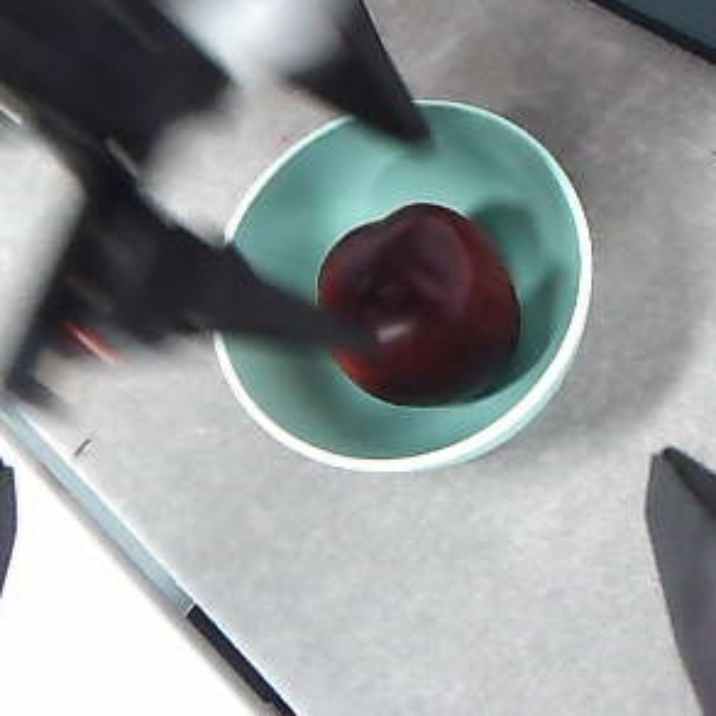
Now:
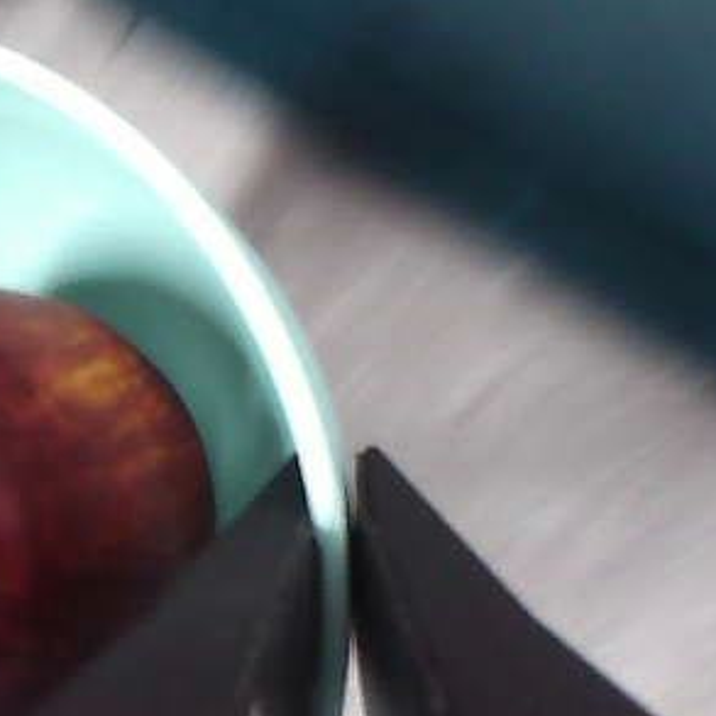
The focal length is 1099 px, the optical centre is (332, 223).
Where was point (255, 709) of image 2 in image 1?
on the gripper
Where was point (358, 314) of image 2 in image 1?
[629, 114]
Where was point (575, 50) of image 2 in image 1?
out of view
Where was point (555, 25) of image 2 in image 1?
out of view
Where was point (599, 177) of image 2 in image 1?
out of view
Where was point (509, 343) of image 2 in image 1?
out of view
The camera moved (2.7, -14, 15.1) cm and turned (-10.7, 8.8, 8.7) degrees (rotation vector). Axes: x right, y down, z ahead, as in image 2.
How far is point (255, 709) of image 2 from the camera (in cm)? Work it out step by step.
Match in image 1: it moves with the camera, so can't triangulate
Depth by eye ≈ 7.9 cm
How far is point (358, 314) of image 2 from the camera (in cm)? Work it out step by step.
Match in image 1: (629, 114)
Lens distortion: small
Without the rotation = (629, 114) rotated by (10.7, -8.8, -8.7) degrees = (426, -125)
Disparity in y = -125 − 314 = -439 px
Pixels from centre = -125 − 223 = -348 px
Depth = (focal length × move down − pixels from centre × move ahead) ÷ disparity = (1099 × (-14) − (-348) × 15.1) ÷ (-439) = (-15386 − (-5254.8)) ÷ (-439) = -10131.2 ÷ (-439) = 23.1 cm
